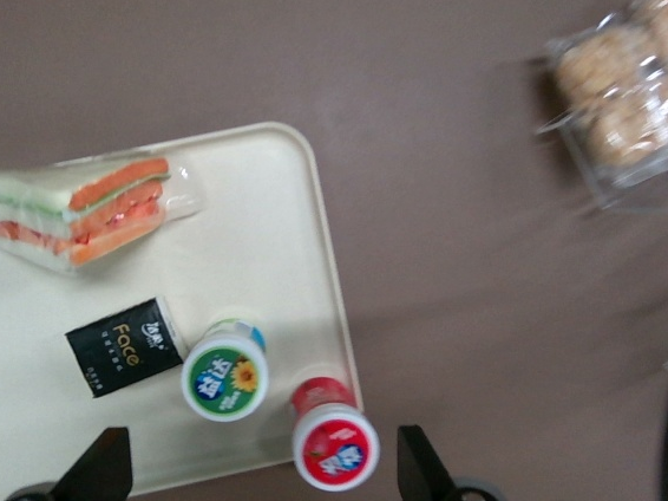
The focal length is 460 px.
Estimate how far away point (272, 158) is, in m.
0.354
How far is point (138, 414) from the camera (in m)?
0.366
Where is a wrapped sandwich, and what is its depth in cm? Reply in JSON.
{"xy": [74, 208], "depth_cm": 25.4}
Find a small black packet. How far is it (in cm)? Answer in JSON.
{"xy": [123, 345], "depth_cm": 33.2}
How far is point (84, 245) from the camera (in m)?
0.264
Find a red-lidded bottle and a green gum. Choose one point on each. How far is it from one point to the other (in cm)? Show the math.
Red-lidded bottle: pixel (334, 447), depth ~ 29.3 cm
Green gum: pixel (226, 382), depth ~ 28.4 cm
Offset across the image ~ 8.2 cm
Depth offset = 29.3 - 28.4 = 0.9 cm
Straight-line distance = sqrt(offset across the image**2 + depth offset**2) = sqrt(8.2**2 + 0.9**2) = 8.2 cm
